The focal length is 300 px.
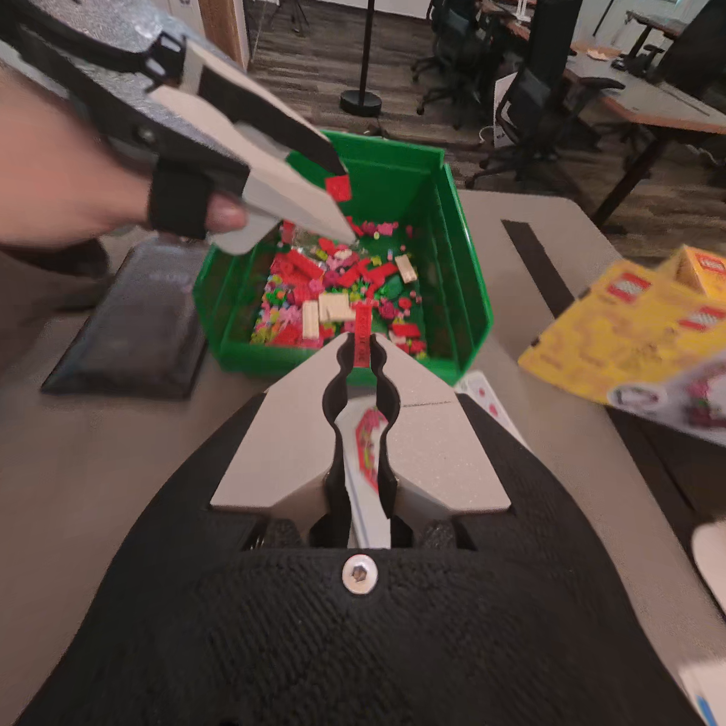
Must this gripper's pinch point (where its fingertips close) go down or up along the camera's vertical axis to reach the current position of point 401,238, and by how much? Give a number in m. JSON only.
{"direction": "up", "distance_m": 0.163}

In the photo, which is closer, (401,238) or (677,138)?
(401,238)

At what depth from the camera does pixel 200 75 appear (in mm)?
151

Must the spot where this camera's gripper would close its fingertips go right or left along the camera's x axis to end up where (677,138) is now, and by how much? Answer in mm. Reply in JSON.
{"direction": "right", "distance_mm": 1747}

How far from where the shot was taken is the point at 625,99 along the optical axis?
1.57 metres

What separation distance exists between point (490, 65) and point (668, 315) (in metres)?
3.68

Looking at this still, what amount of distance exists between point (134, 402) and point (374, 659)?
29.2 centimetres

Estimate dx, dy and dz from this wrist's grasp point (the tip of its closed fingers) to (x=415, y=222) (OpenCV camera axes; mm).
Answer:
(74, -185, 277)

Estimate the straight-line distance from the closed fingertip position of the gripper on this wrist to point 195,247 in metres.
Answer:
0.29

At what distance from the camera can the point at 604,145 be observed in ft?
10.07

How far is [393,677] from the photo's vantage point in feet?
0.13

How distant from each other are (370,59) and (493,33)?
6.085ft

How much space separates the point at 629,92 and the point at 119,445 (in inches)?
105.31

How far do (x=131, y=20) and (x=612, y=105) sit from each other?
7.486ft

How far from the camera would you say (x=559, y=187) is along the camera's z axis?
2414 mm

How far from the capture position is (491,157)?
2384mm

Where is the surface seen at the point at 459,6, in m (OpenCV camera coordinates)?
(0.751, -2.772, 2.366)

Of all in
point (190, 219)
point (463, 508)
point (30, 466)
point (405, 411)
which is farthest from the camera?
point (30, 466)

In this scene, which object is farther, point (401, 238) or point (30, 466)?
point (401, 238)

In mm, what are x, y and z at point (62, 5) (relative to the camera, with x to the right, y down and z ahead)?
(-100, -119, 101)

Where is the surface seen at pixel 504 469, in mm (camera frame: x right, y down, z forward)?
(33, 25, 72)

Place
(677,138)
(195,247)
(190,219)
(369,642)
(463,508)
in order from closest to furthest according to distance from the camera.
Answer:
1. (369,642)
2. (463,508)
3. (190,219)
4. (195,247)
5. (677,138)

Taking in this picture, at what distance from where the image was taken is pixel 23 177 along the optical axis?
11.9 centimetres

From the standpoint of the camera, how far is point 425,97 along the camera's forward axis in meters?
2.93

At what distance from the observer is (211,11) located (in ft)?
6.01

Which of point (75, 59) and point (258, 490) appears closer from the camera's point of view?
point (258, 490)

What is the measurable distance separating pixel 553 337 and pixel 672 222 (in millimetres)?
3183
